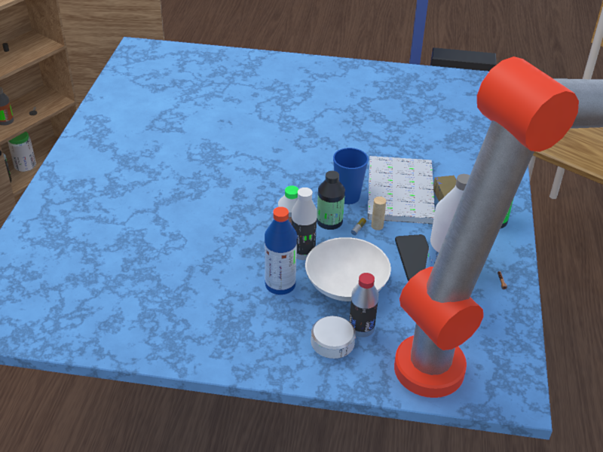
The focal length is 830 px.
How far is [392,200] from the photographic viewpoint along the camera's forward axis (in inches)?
75.81

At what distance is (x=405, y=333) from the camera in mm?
1643

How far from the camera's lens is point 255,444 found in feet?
7.925

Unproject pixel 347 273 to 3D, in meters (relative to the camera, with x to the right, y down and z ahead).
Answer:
(0.098, 0.101, 1.760)

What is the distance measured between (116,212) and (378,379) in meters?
0.734

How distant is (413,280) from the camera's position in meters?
1.453

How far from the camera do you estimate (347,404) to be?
1519 millimetres

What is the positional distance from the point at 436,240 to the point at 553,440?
115.7 cm

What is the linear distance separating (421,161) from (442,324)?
72.7cm

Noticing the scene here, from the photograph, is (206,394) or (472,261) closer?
(472,261)

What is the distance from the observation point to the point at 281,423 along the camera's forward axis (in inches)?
97.26

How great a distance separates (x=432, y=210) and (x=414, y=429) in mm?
852

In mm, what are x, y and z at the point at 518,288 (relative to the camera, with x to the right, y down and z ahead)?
(456, 130, 1745)

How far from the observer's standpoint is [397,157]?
2.083 meters

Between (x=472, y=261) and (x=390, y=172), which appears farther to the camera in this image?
(x=390, y=172)

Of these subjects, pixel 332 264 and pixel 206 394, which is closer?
pixel 332 264

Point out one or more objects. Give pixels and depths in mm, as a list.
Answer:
- can [333,337]: 1586 mm
- bottle [280,254]: 1639 mm

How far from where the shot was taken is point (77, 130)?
213.9 cm
